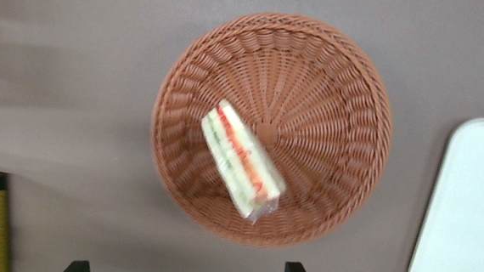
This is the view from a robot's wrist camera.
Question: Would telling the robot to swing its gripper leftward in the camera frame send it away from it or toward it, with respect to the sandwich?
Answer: away from it

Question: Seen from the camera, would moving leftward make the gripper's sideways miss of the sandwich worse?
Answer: yes

